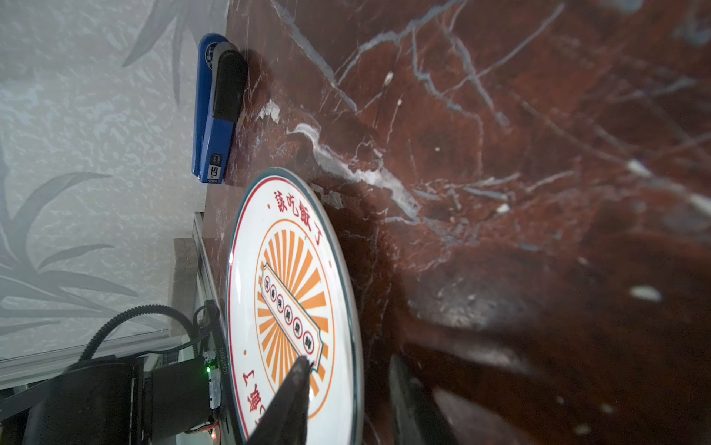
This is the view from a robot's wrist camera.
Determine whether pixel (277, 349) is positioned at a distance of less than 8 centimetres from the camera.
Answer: No.
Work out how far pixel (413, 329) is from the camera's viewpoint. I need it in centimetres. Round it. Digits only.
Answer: 9
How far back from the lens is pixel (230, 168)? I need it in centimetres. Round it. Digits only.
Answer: 30
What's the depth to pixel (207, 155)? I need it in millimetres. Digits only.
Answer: 290
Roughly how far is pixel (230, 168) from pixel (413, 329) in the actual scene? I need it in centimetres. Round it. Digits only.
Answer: 28
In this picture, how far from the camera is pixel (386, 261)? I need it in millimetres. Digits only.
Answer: 104
